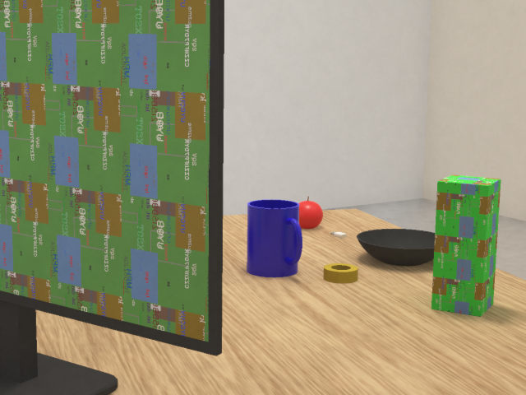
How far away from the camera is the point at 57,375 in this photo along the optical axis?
991mm

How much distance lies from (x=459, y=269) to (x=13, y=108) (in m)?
0.667

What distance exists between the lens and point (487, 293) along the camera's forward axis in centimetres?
128.2

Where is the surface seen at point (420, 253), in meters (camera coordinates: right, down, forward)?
(0.262, 0.094, 1.498)

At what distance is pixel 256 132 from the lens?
4.989 meters

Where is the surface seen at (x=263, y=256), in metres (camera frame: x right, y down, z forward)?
(0.001, 0.095, 1.449)

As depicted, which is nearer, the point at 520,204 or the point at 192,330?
the point at 192,330

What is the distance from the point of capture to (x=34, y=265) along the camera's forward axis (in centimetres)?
91.4

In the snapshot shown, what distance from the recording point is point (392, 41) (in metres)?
5.423

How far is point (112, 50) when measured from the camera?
2.675 feet

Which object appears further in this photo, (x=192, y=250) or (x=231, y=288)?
(x=231, y=288)

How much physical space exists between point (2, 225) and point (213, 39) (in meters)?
0.333

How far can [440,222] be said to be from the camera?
1266mm

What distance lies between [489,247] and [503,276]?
0.785 feet

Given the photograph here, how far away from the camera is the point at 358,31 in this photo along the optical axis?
17.295ft

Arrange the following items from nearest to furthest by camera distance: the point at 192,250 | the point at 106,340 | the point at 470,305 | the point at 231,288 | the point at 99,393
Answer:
the point at 192,250, the point at 99,393, the point at 106,340, the point at 470,305, the point at 231,288

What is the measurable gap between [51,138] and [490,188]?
63.3 cm
